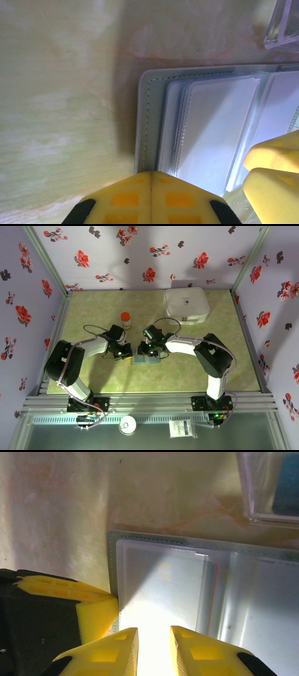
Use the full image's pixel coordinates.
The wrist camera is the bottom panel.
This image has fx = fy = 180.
Figure out whether the surface at (90, 614) or the surface at (90, 647) is nearer the camera.
surface at (90, 647)

In this image, which is closer: the surface at (95, 639) or the surface at (225, 651)?
surface at (225, 651)

Could you estimate how far the surface at (257, 507) is from the camera (cm)? Just the number.
7.8

Which of the two, the surface at (107, 622) or the surface at (41, 471), is further from the camera?
surface at (41, 471)

distance from the surface at (41, 471) to the surface at (90, 647) (cm)? Just the number.
17.3

